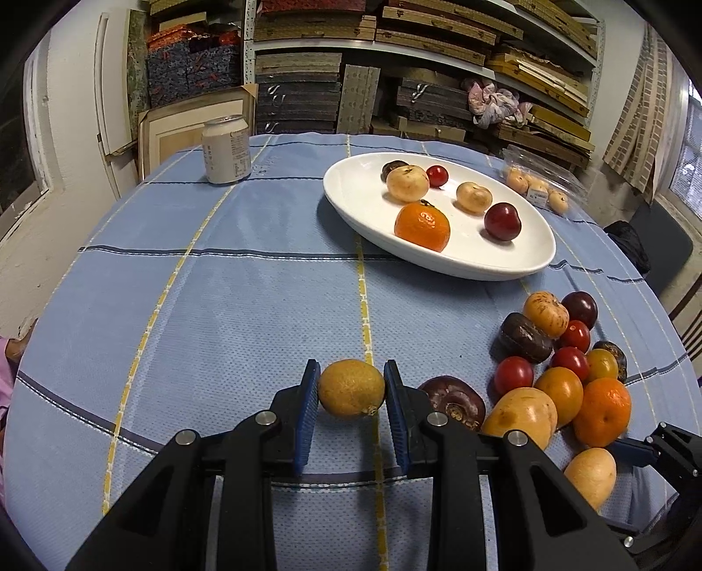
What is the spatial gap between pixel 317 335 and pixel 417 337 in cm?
6.5

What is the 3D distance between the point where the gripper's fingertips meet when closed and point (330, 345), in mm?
38

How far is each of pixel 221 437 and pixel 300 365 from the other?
83mm

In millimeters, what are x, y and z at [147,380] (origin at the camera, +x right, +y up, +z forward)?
(-131, -52, 130)

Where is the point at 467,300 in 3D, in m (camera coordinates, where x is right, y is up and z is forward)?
(0.092, -0.001, 0.202)

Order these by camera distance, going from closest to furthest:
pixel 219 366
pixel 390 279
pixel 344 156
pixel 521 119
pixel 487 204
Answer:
pixel 219 366
pixel 390 279
pixel 487 204
pixel 344 156
pixel 521 119

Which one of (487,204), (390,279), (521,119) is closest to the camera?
(390,279)

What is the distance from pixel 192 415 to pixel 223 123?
32.1cm

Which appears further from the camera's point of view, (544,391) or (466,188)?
(466,188)

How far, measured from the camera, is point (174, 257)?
20.7 cm

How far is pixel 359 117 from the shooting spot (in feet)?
3.573

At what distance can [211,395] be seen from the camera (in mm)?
134

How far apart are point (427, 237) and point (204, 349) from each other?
6.94 inches

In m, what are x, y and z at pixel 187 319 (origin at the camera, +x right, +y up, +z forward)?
(-0.117, -0.014, 0.166)

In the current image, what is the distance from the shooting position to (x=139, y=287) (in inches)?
7.00

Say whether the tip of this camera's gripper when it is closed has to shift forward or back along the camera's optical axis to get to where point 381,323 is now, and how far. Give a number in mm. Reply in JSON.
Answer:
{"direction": "forward", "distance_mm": 50}

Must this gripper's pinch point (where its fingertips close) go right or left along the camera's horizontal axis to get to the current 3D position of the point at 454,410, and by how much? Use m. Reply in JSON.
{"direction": "right", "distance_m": 0.052}

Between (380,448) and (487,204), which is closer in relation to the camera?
(380,448)

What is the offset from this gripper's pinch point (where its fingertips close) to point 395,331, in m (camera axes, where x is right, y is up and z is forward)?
(0.029, 0.013, 0.046)

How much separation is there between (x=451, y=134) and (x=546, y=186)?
3.143ft

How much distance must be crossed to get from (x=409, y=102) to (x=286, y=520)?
55.50 inches

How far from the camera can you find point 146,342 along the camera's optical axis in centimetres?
14.8

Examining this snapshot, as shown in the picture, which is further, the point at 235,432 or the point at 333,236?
the point at 333,236

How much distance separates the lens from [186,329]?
0.161 metres

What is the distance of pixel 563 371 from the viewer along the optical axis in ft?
0.405

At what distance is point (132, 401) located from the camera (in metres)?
0.118

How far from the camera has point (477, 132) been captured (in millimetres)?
1093
